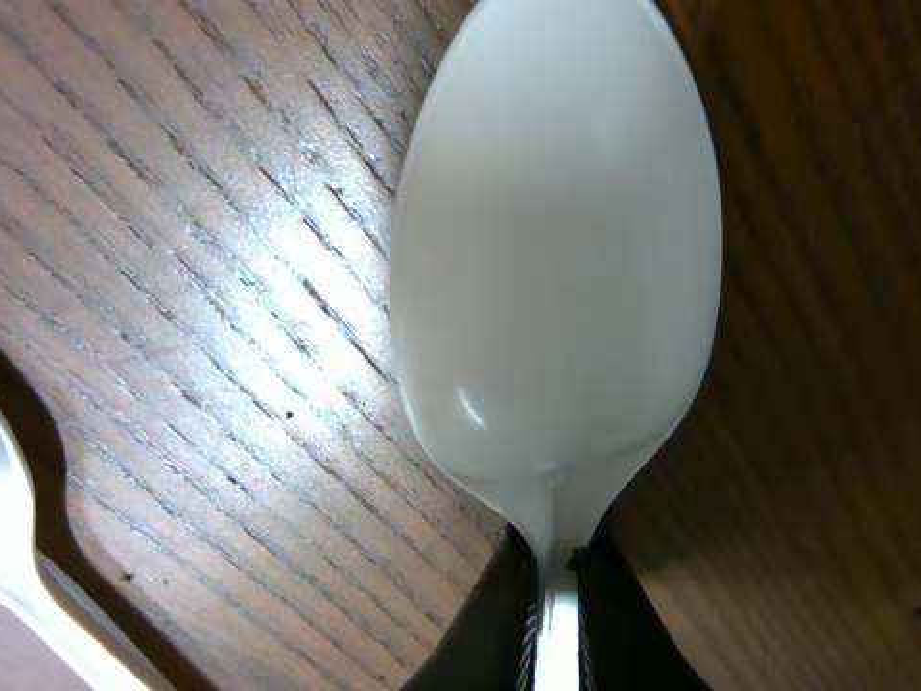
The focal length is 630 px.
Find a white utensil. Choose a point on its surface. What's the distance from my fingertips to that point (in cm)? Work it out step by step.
Where the fingertips would meet: at (543, 567), depth ~ 9.5 cm
White utensil: at (555, 237), depth ~ 6.7 cm
Forward = object depth - fingertip depth = 6.7 - 9.5 = -2.8 cm
Right of the fingertips ~ 0.2 cm
Down from the fingertips ~ -4.6 cm
Total distance = sqrt(forward**2 + right**2 + down**2) = sqrt((-2.8)**2 + 0.2**2 + (-4.6)**2) = 5.4 cm
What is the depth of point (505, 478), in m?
0.08
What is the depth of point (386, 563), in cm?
9.7
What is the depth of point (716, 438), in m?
0.09
